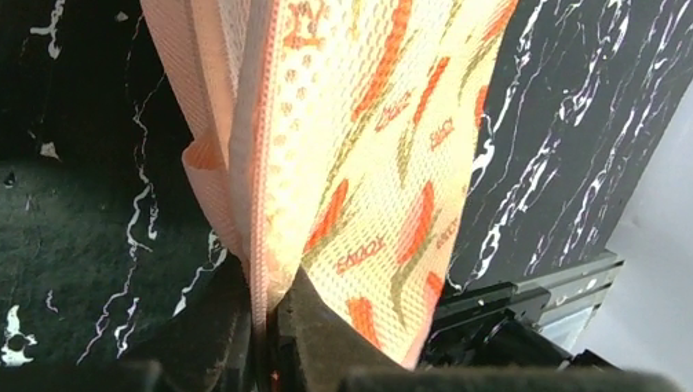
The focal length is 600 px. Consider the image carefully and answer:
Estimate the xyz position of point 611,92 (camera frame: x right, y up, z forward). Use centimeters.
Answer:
(19.0, 7.5, 45.5)

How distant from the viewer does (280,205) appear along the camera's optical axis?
104mm

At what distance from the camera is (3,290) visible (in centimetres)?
16.8

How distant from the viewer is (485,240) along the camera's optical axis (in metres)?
0.413

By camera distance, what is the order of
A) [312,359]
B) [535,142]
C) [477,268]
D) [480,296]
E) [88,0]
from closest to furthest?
[312,359] → [88,0] → [535,142] → [477,268] → [480,296]

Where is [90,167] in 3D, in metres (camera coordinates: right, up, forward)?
(-0.077, 0.009, 0.172)

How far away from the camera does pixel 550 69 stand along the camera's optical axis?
0.367 meters

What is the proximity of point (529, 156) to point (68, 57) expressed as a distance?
1.039 ft

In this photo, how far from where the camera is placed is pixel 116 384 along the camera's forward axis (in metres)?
0.032

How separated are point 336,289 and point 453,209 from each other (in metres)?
0.069

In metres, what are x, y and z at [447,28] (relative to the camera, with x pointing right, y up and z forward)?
(0.025, 0.043, 0.155)

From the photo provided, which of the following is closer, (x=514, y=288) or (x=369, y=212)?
(x=369, y=212)

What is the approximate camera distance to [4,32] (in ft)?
0.453

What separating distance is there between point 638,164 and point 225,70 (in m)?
0.562

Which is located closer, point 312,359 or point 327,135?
point 312,359

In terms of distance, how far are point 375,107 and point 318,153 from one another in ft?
0.103

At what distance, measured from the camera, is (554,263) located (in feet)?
1.789

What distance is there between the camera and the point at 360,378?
0.035m

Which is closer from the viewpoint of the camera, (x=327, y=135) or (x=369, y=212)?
(x=327, y=135)

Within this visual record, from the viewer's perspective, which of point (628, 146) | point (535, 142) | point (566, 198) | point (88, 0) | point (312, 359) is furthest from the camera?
point (628, 146)

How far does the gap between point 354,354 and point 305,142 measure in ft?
0.127

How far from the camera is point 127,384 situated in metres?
0.033

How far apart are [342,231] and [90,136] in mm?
79
